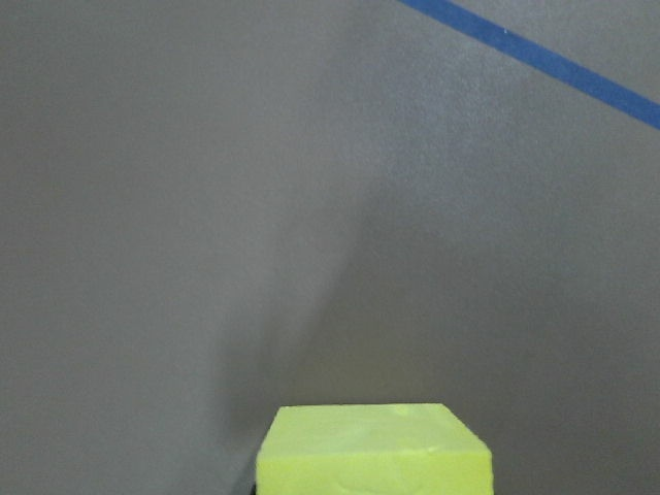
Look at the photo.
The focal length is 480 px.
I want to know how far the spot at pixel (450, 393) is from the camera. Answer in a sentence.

It's 18.6 cm away.

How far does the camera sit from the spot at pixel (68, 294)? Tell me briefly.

Looks like 19.2 cm.

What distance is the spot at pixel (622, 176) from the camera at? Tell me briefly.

Somewhere near 19.6 cm.

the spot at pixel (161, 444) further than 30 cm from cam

no

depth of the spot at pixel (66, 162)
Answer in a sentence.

I'd say 19.9 cm.

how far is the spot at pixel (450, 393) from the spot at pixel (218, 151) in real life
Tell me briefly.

Straight line: 13.6 cm.

